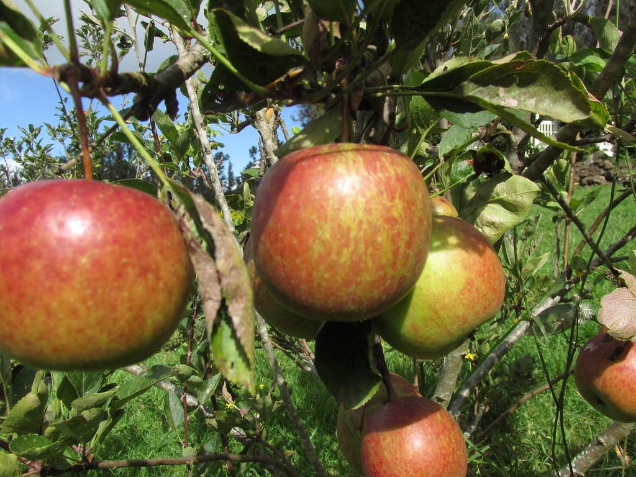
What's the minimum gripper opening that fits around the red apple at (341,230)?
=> 7.8cm
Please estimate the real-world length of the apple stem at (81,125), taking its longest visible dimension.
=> 4.2cm
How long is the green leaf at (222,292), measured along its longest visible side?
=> 7.5cm
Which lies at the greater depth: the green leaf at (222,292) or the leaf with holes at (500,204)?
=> the leaf with holes
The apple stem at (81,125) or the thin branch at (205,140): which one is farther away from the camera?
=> the thin branch
